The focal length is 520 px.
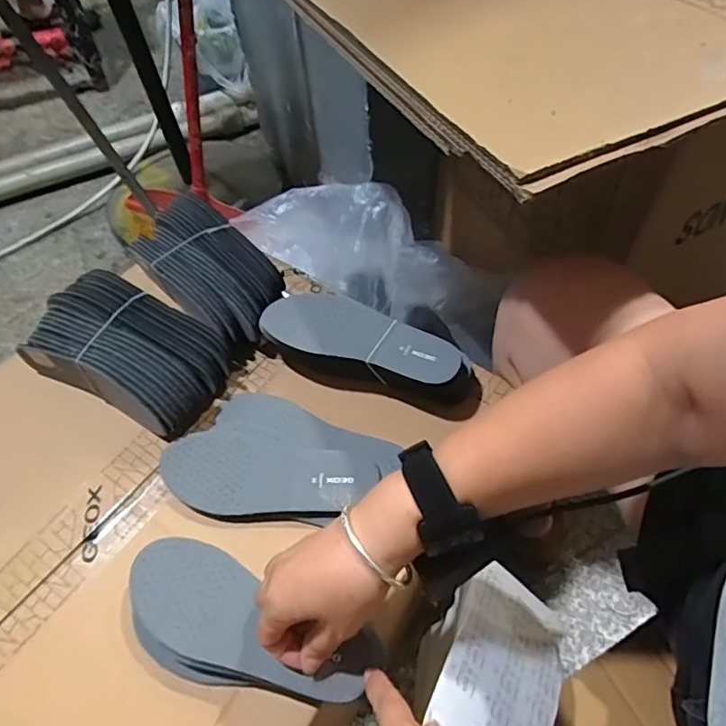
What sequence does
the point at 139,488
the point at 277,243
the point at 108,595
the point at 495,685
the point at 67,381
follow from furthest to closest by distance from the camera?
the point at 277,243 > the point at 67,381 > the point at 139,488 > the point at 108,595 > the point at 495,685

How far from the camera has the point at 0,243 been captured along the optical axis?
126.8 cm

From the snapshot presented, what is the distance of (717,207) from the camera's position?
59.4 centimetres

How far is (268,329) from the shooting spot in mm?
512

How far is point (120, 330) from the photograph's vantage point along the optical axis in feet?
1.645

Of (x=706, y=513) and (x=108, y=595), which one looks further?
(x=108, y=595)

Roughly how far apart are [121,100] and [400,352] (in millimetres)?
1704

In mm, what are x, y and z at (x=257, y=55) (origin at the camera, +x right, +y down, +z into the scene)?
(-240, -699, 1181)

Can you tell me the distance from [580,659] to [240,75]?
5.214ft

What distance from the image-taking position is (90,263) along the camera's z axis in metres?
1.211

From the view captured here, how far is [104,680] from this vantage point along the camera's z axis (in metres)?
0.396

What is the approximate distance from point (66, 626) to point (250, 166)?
1.161 meters

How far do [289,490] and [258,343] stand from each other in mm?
170

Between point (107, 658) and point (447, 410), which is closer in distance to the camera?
point (107, 658)

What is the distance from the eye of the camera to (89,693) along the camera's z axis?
1.290 feet

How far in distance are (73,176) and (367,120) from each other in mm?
1014

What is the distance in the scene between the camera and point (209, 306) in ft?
1.713

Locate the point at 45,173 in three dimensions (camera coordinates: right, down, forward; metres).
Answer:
(-0.842, -0.504, 1.393)

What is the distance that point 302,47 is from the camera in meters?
0.932

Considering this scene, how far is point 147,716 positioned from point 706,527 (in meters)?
0.421

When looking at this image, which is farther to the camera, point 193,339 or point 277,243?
point 277,243

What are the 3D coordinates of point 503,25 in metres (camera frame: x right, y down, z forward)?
(0.157, -0.377, 0.576)

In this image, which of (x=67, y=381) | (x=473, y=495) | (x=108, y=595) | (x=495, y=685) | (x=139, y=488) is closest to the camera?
(x=473, y=495)
